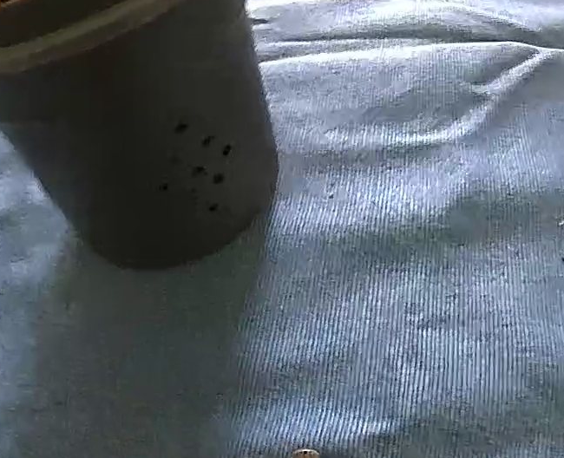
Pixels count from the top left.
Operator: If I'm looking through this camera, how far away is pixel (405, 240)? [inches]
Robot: Along the camera's viewing axis, pixel (405, 240) is 6.3 inches out.
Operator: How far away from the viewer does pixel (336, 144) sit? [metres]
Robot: Pixel (336, 144) is at a depth of 0.189 metres.
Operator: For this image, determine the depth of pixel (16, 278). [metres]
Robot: The depth of pixel (16, 278) is 0.178 metres.
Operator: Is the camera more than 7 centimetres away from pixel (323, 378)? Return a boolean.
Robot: true
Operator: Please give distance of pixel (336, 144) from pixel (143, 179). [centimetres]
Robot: The vector from pixel (336, 144) to pixel (143, 179) has a length of 7.8 centimetres.
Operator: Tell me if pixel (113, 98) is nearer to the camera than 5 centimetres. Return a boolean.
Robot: false
